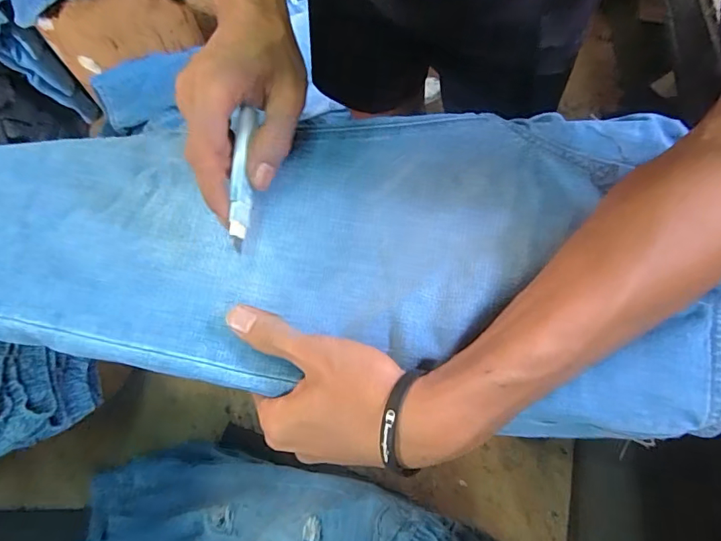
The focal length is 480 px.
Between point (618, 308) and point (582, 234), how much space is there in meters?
0.057

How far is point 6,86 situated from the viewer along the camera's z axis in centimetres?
127.6

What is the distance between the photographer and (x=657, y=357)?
26.6cm

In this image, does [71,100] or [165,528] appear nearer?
[165,528]

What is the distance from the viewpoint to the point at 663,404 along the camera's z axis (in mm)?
260

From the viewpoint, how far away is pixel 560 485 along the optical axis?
99.7 cm

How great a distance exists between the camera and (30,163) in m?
0.366

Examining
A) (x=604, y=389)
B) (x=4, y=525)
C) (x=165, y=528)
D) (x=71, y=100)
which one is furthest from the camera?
(x=71, y=100)

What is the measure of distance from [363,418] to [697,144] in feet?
0.798

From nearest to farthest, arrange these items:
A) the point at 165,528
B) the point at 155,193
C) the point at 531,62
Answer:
the point at 155,193 < the point at 531,62 < the point at 165,528

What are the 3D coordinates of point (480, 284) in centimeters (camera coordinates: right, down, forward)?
(7.7, 0.9, 30.2)

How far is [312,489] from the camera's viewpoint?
816 millimetres

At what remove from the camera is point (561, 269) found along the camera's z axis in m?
0.272

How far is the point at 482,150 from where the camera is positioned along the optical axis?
354 millimetres

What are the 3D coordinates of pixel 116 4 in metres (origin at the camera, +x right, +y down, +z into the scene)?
(-0.542, -0.595, 1.102)

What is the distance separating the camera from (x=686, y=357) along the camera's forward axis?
262 millimetres

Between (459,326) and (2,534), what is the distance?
1.233 meters

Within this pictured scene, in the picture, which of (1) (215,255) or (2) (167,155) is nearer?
(1) (215,255)

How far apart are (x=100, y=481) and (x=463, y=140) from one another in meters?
1.101

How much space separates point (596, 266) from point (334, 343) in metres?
0.149

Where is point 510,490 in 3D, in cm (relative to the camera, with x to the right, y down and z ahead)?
(32.2, 46.8, 100.5)

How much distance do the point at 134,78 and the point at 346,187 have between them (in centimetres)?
95.6
